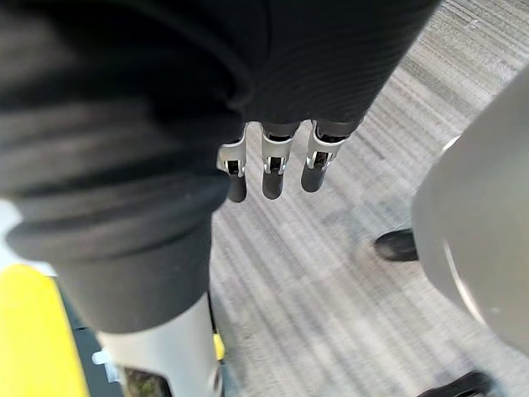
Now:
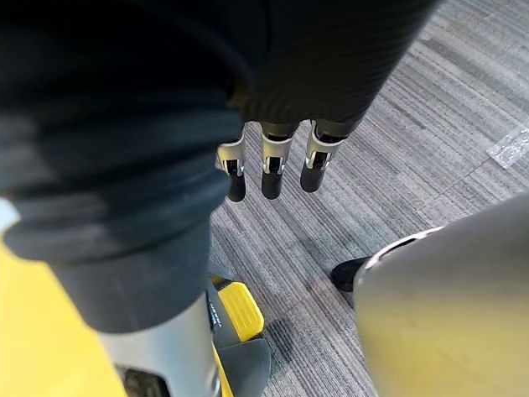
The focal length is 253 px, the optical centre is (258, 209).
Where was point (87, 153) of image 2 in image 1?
on the gripper
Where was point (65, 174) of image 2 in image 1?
on the gripper
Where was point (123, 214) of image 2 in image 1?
on the gripper
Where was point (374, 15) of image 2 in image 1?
on the gripper
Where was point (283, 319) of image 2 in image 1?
[234, 347]
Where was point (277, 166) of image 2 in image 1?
on the gripper
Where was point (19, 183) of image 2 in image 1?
on the gripper
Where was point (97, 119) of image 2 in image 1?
on the gripper
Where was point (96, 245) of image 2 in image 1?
on the gripper
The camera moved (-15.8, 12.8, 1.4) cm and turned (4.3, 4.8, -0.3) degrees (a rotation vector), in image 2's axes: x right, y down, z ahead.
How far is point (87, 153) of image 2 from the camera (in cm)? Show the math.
Match in image 1: it moves with the camera, so can't triangulate
Estimated depth ≈ 4.2 cm
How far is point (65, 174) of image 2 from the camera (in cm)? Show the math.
Match in image 1: it moves with the camera, so can't triangulate
Estimated depth ≈ 4.2 cm
